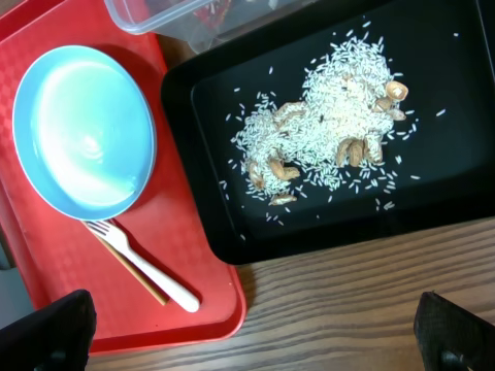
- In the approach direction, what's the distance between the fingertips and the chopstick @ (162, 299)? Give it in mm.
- 219 mm
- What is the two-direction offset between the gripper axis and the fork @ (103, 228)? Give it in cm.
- left 17.7 cm / down 13.5 cm
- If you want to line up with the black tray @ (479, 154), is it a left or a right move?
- right
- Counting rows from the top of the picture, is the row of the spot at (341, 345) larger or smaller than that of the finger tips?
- larger
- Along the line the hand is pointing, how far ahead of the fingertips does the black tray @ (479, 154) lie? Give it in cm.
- 18.2 cm
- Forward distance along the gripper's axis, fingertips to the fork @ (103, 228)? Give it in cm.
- 25.7 cm
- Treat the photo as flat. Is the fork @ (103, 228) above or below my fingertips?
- above
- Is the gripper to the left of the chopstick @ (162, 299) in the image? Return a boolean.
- false
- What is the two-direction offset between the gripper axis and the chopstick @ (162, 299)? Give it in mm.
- left 107 mm / down 206 mm
